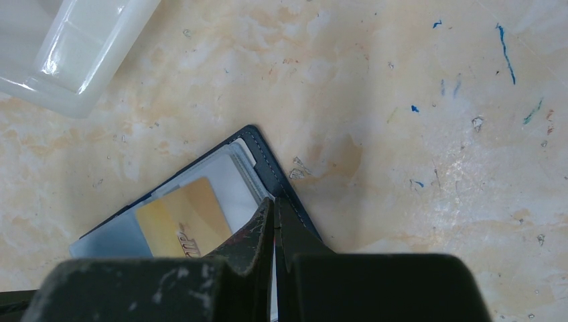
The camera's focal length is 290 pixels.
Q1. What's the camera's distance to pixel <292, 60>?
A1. Maybe 5.6 inches.

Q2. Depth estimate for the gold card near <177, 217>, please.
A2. Approximately 6.5 inches.

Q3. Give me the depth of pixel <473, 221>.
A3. Roughly 5.1 inches from the viewpoint.

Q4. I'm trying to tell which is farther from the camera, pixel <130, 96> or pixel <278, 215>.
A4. Pixel <130, 96> is further.

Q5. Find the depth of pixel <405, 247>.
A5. Close to 5.6 inches.

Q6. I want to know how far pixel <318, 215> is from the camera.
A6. Depth: 6.0 inches.

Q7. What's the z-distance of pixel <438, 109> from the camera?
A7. It's roughly 5.0 inches from the lens.

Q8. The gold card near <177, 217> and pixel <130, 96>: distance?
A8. About 3.1 inches.

